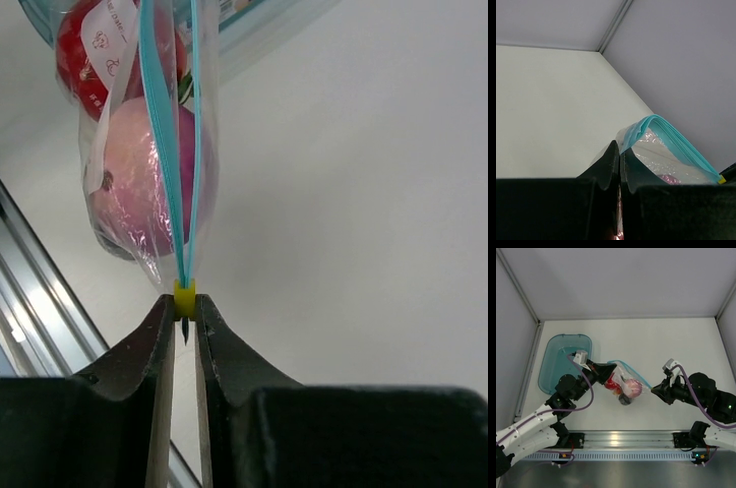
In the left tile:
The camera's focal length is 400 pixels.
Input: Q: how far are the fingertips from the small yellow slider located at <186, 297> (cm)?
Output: roughly 1.0 centimetres
